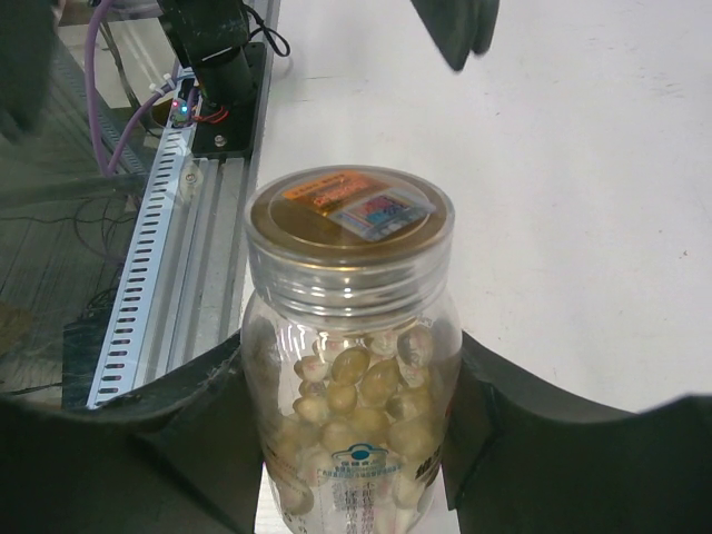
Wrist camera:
[request] Does the gap between the lens and point (x=219, y=342) exceed 20 centimetres? Answer yes or no.
[reply] Yes
[request] I want to know how far point (x=571, y=83) is from point (x=201, y=506). Measure in cm.
[reply] ~58 centimetres
[request] Measure point (x=205, y=32) to point (x=636, y=124), straight line. Measure in cm.
[reply] ~47 centimetres
